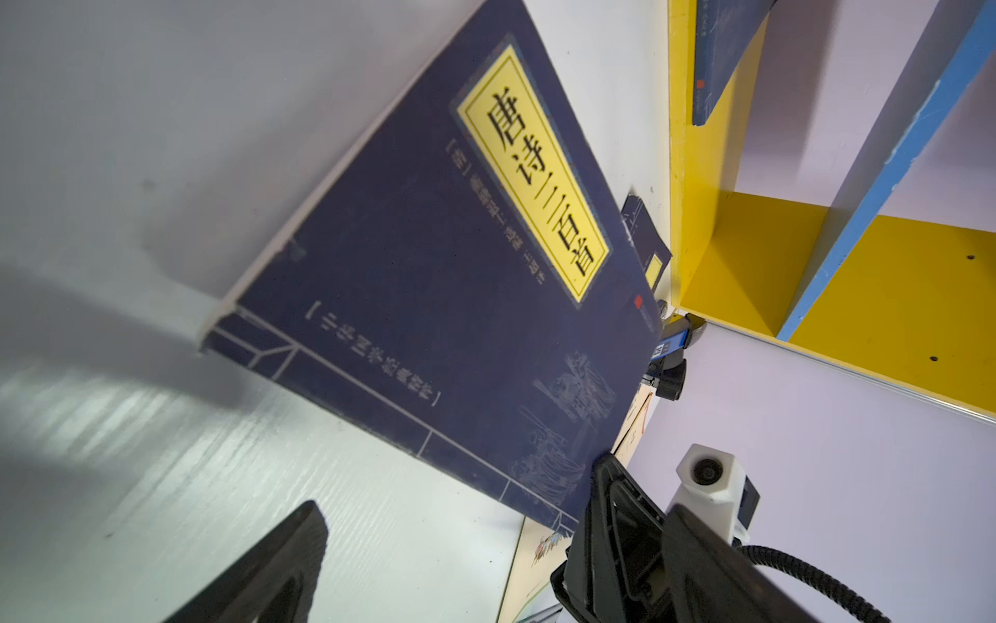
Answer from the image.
Is the dark navy book at [444, 301] located on the left relative to the gripper in this image?

Yes.

Along the gripper's own up/down axis, how far is the dark navy book at [444, 301] from the gripper's pointing line? Answer in a sentence.

I'd say 45 mm up.

How much approach distance remains between the fingertips and the dark navy book at [444, 301]? Answer in a sentence.

That'd be 34 mm.

